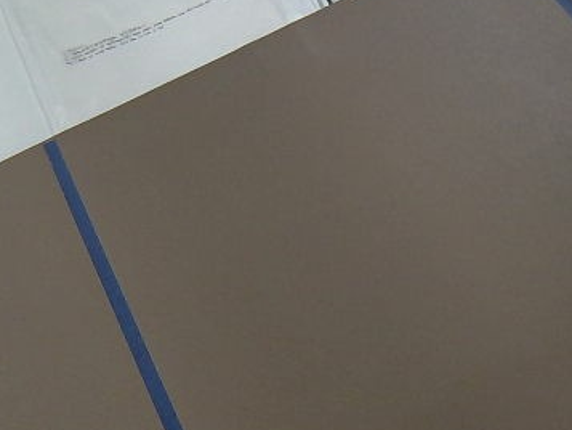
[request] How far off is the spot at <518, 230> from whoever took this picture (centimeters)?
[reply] 49.2 centimeters
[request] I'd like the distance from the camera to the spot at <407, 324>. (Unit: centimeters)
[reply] 47.2 centimeters
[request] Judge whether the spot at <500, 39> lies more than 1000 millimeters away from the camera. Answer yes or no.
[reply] no
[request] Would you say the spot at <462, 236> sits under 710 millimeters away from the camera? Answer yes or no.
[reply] yes
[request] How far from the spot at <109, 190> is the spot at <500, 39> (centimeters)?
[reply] 31.5 centimeters
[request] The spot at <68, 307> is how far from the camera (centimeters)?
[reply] 51.7 centimeters
